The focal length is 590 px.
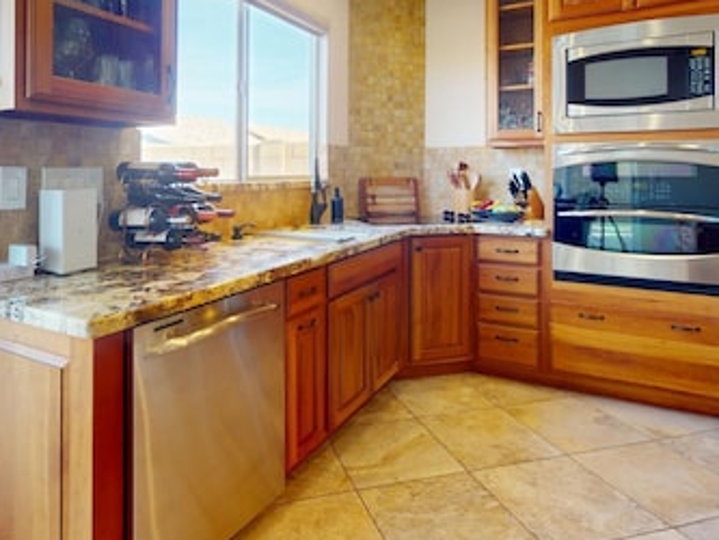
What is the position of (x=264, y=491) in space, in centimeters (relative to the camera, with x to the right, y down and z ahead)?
(-32, 74, 199)

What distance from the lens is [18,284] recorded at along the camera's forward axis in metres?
1.57

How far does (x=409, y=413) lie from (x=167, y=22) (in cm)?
214

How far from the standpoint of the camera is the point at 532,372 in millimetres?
3486

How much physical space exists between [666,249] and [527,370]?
1.00 metres

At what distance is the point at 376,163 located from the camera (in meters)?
4.15

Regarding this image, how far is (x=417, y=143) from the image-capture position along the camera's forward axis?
4299 millimetres

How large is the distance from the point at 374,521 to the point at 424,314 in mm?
1602

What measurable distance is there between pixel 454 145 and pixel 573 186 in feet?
3.94

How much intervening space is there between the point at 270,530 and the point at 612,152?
2.44 meters

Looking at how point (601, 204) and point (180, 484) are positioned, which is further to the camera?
point (601, 204)

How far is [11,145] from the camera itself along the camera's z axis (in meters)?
1.71

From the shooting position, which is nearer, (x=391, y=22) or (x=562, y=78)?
(x=562, y=78)

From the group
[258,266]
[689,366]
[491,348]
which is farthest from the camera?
[491,348]

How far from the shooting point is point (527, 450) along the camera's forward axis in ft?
8.72

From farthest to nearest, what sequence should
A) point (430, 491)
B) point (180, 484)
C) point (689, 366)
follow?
point (689, 366)
point (430, 491)
point (180, 484)

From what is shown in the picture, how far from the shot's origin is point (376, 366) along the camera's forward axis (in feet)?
9.94

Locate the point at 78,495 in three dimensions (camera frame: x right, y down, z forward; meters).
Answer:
(-0.65, 0.51, 1.33)

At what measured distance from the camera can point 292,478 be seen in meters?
2.33

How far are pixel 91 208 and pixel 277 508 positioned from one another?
3.99ft

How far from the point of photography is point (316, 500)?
2.19 meters

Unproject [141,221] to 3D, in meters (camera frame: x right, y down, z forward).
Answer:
(-0.76, -0.17, 1.98)

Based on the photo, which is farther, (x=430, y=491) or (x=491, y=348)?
(x=491, y=348)
